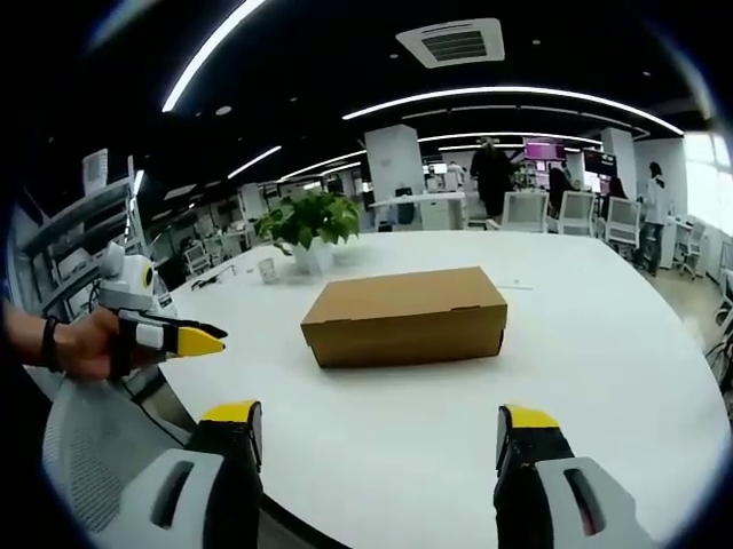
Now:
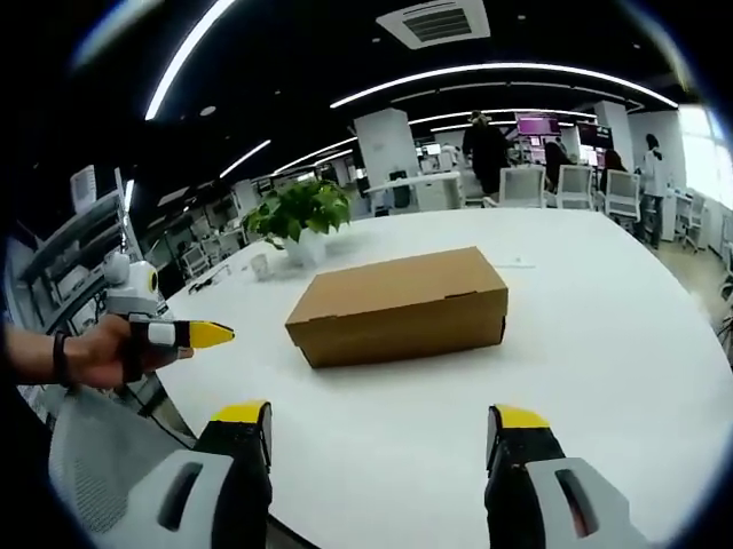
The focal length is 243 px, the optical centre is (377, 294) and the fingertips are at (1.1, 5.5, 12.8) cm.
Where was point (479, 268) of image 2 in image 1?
[482, 286]
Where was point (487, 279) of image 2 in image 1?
[489, 296]
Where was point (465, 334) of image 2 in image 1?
[466, 344]
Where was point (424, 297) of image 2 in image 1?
[431, 308]
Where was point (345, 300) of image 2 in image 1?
[356, 306]
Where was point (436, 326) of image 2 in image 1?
[441, 335]
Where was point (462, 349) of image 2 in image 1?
[461, 358]
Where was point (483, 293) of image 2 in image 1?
[486, 308]
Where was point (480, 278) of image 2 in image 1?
[483, 295]
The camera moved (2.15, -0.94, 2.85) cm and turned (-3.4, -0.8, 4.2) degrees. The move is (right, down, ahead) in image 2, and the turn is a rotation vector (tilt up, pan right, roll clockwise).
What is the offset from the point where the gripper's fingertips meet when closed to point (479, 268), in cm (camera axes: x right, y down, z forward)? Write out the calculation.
Same point in image 1: (482, 286)
Lens distortion: small
With the camera's turn undone = (482, 286) rotated by (3.4, 0.8, -4.2) degrees = (485, 264)
Shift in x = 485 − 479 = 6 px, too small to triangulate
Depth by eye ≈ 31.9 cm
Right of the camera ≈ 14.3 cm
Down from the camera ≈ -3.7 cm
Offset = (right, down, depth) − fingertips = (14.3, -3.7, 31.9) − (1.1, 5.5, 12.8) = (13.2, -9.2, 19.1) cm
If I closed now, would that point be between the fingertips? no
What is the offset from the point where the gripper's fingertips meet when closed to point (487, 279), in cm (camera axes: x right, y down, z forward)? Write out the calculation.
Same point in image 1: (489, 296)
Lens distortion: small
With the camera's turn undone = (489, 296) rotated by (3.4, 0.8, -4.2) degrees = (493, 273)
Shift in x = 493 − 487 = 6 px, too small to triangulate
Depth by eye ≈ 28.6 cm
Right of the camera ≈ 13.9 cm
Down from the camera ≈ -1.9 cm
Offset = (right, down, depth) − fingertips = (13.9, -1.9, 28.6) − (1.1, 5.5, 12.8) = (12.8, -7.4, 15.8) cm
If I closed now, would that point be between the fingertips? no
